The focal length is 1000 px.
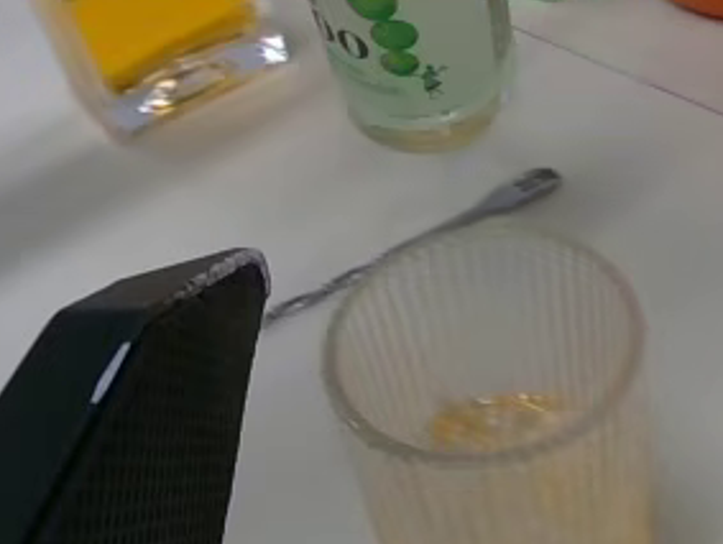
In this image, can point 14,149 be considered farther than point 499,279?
Yes

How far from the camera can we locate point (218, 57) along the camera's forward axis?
46.7 cm

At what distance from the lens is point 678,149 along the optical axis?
38.4 cm

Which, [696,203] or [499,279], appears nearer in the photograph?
[499,279]

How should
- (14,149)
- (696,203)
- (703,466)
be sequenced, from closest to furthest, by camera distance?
(703,466), (696,203), (14,149)

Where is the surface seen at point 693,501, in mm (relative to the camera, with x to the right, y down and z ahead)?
(92, 64, 274)

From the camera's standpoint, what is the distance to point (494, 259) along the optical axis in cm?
23.7

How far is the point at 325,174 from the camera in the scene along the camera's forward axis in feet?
1.363

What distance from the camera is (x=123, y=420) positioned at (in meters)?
0.072

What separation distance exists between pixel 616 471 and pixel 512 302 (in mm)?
52

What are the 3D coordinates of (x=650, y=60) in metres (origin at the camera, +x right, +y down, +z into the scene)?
(0.130, -0.096, 0.436)

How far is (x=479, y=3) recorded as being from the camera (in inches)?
13.90

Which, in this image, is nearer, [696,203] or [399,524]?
[399,524]

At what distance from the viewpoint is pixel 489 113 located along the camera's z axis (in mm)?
406

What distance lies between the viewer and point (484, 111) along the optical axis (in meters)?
0.398

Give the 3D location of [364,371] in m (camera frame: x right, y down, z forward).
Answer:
(0.001, 0.022, 0.228)

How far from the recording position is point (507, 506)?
19.7 cm

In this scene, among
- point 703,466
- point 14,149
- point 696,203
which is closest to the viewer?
point 703,466

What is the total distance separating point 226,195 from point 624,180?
160 millimetres

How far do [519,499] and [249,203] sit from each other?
0.784ft

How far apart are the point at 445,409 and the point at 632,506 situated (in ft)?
0.180

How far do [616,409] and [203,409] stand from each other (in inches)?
4.75

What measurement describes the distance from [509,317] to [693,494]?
0.268ft
